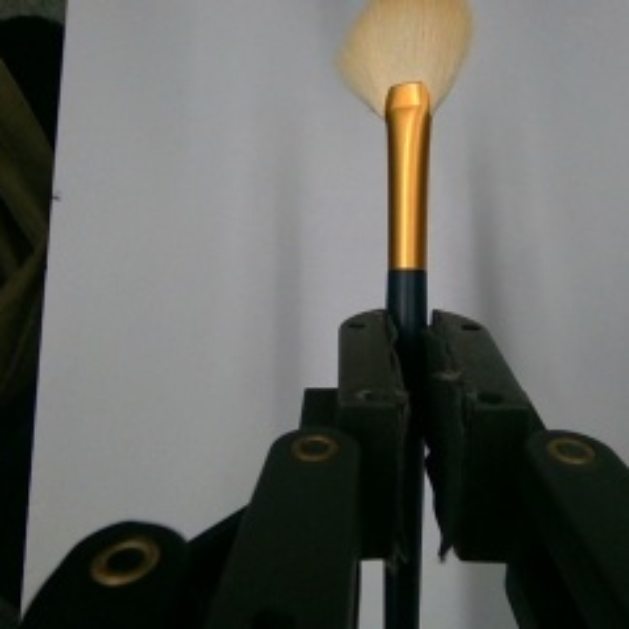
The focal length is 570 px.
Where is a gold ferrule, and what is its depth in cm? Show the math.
Pixel: (407, 98)
Endpoints: (408, 85), (408, 268)
Apparent span = 268 − 85 = 183 px
Real span ≈ 2.8 cm
Depth = focal length × real span ÷ apparent span = 570 × 2.8 ÷ 183 = 8.7 cm
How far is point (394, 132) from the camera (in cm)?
8.7
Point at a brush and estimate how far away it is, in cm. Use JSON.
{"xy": [402, 53], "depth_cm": 8.7}
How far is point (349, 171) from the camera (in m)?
0.201
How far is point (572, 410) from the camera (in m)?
0.176
